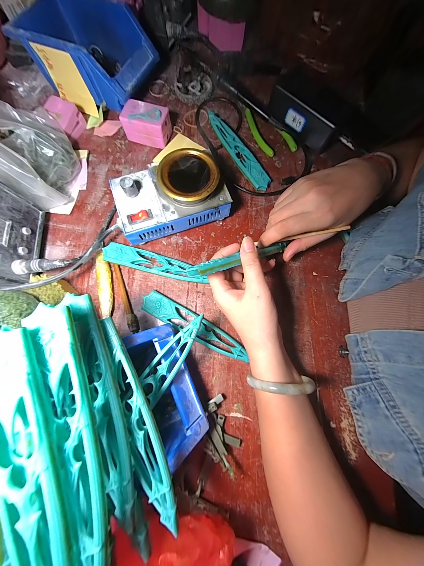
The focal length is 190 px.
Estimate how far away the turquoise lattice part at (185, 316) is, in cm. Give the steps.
Endpoints: (142, 297), (248, 357)
Physical span: about 16.4 cm
Span in the image = sqrt((248 - 142)^2 + (357 - 297)^2) = 122 px
Depth = focal length * physical span / span in the image = 190 * 16.4 / 122 = 25.5 cm
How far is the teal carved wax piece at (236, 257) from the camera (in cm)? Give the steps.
Endpoints: (187, 274), (286, 245)
Physical span: about 12.3 cm
Span in the image = sqrt((286 - 187)^2 + (274 - 245)^2) = 103 px
Depth = focal length * physical span / span in the image = 190 * 12.3 / 103 = 22.7 cm
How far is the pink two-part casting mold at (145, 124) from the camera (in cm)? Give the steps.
Endpoints: (119, 117), (172, 130)
Physical span: about 9.1 cm
Span in the image = sqrt((172 - 119)^2 + (130 - 117)^2) = 55 px
Depth = focal length * physical span / span in the image = 190 * 9.1 / 55 = 31.4 cm
